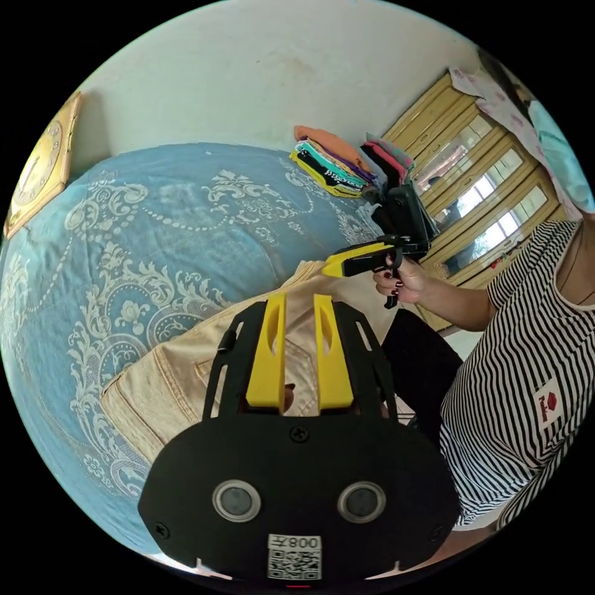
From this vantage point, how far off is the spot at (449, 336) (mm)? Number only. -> 1861
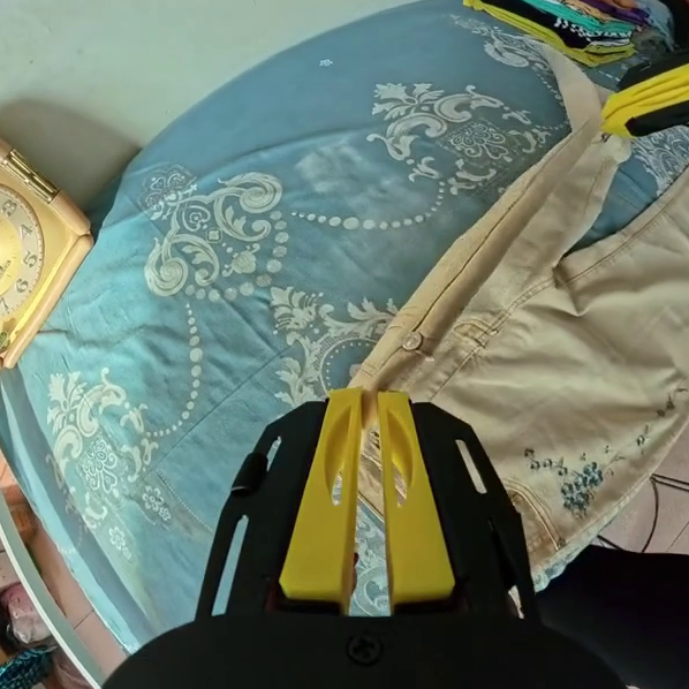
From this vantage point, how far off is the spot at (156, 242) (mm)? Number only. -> 611
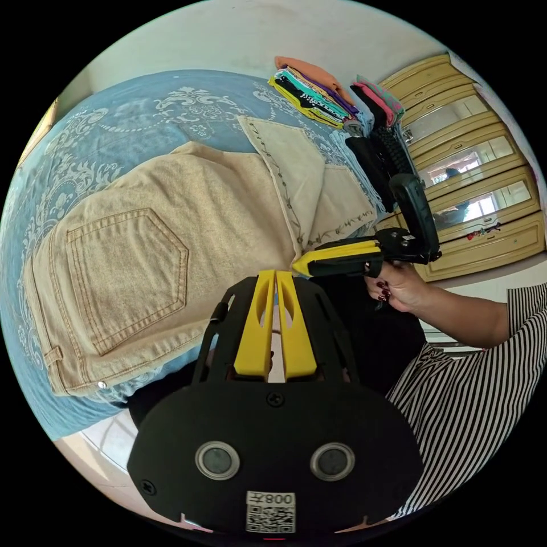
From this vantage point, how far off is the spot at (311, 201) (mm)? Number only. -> 441
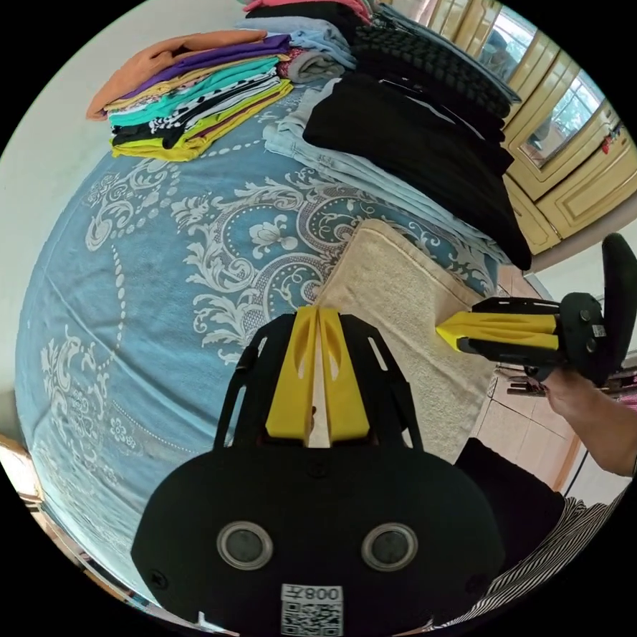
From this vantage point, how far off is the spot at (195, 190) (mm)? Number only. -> 297
